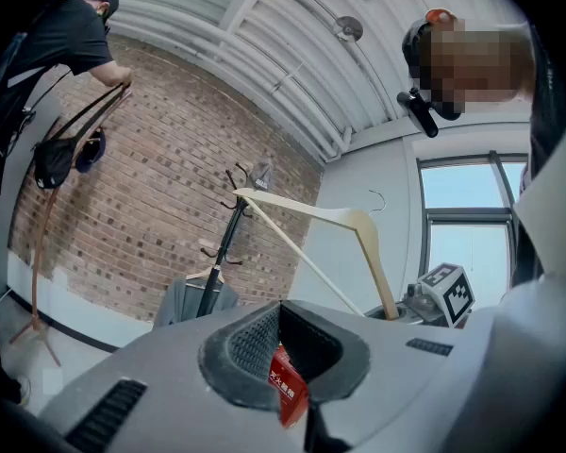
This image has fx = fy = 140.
Query: Can you measure the coat rack seen at column 224, row 249 to the point at column 214, row 209? Answer in a sentence.
Result: As the crow flies, the coat rack seen at column 224, row 249 to the point at column 214, row 209 is 40.8 centimeters.
Query: What's the camera depth reading for the coat rack seen at column 224, row 249? Answer in a sentence.
Result: The distance between the lens and the coat rack seen at column 224, row 249 is 81.6 centimeters.
Query: What's the depth to the point at column 341, row 260? Answer in a sentence.
Result: Judging by eye, the point at column 341, row 260 is 131.5 centimeters from the camera.
Query: Is the camera closer to the point at column 284, row 283 than to the point at column 174, row 259?
Result: No.
